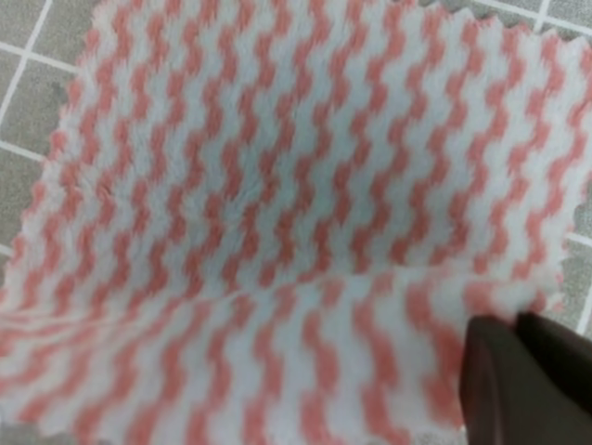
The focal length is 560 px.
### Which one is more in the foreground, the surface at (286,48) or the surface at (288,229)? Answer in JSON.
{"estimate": "surface at (288,229)"}

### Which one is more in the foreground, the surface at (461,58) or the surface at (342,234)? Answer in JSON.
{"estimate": "surface at (342,234)"}

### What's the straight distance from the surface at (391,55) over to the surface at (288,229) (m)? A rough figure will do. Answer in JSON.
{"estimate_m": 0.08}

